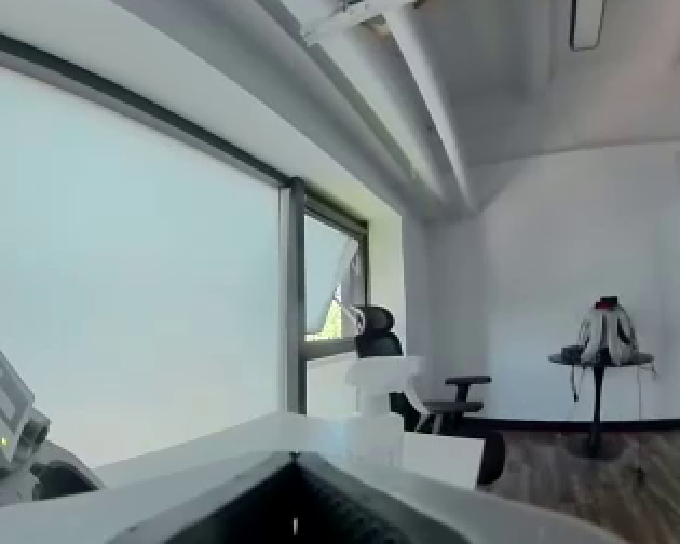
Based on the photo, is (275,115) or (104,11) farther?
(275,115)

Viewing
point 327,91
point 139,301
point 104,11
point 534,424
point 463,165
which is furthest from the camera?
point 534,424

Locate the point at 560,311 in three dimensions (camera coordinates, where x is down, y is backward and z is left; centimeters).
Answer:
(33.0, -260.8, -192.0)

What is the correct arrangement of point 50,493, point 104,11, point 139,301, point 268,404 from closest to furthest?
point 50,493 < point 104,11 < point 139,301 < point 268,404

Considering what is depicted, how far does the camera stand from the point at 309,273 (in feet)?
6.696

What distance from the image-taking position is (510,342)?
2.774 meters

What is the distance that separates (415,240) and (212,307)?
6.370 ft

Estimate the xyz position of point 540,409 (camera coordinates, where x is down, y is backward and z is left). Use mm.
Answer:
(1182, -2575, -1798)

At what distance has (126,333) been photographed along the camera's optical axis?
88.9 cm

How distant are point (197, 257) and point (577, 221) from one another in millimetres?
3055

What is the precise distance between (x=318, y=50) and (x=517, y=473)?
8.606 ft

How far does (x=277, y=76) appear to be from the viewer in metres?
1.116

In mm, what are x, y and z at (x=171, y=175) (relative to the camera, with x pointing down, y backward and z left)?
(-365, -1089, 617)

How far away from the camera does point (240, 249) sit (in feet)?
4.580

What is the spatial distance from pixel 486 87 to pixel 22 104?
3.527 meters

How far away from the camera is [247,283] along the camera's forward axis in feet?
4.649

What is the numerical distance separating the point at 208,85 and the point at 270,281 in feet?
3.053

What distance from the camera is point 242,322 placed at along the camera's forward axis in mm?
1373

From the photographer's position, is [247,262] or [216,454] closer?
[216,454]

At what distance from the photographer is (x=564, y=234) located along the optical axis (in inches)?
105.06

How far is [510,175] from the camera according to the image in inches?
115.77

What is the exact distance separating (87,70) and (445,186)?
2360mm

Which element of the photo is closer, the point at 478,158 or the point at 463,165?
the point at 463,165
